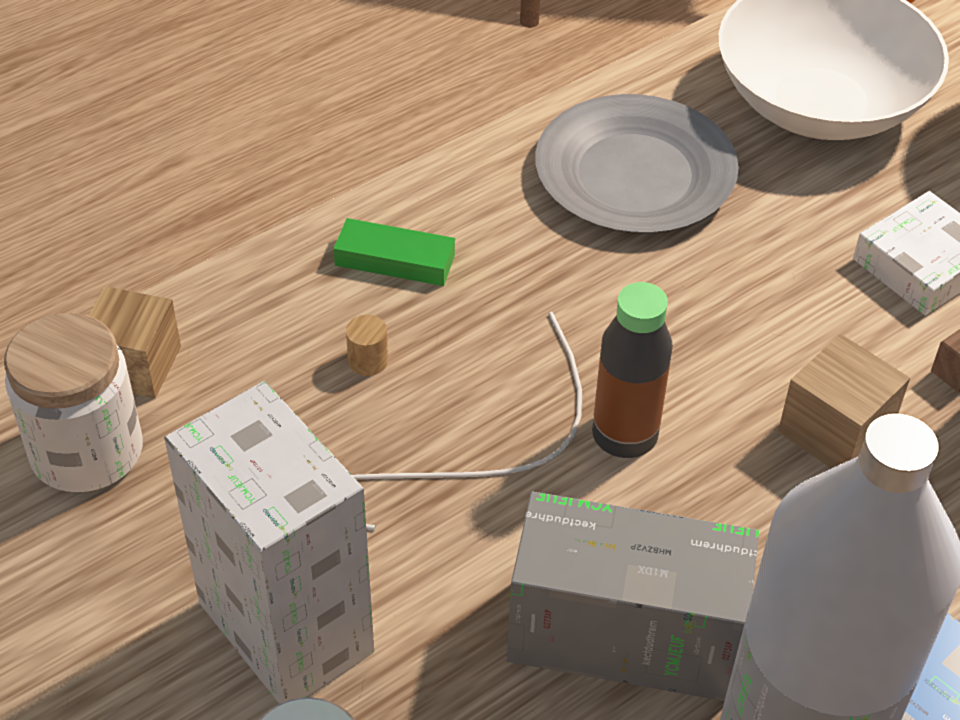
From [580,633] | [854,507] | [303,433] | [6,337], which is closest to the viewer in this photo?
[854,507]

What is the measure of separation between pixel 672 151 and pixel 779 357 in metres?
0.213

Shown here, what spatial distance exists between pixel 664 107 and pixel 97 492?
0.533 m

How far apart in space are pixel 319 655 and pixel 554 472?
214 millimetres

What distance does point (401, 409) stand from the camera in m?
1.098

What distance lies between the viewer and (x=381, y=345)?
110.0 cm

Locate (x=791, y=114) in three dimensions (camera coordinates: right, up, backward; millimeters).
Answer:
(231, 182, -1220)

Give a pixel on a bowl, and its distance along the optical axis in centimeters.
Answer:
[833,63], 133.3 centimeters

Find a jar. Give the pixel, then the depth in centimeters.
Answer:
(73, 402), 98.2 centimeters

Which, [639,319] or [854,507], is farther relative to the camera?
[639,319]

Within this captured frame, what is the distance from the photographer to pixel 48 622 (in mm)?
987

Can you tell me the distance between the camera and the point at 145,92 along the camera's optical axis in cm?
226.9

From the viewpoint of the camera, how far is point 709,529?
0.933 meters

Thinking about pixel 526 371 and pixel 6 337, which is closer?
pixel 526 371

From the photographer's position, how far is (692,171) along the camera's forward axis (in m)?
1.248

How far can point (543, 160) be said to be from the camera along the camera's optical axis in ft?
4.062

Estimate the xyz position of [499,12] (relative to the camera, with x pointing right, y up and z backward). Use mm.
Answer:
(28, 507, -2396)

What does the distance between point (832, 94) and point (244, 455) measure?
2.155 feet

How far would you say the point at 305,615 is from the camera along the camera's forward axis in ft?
2.939
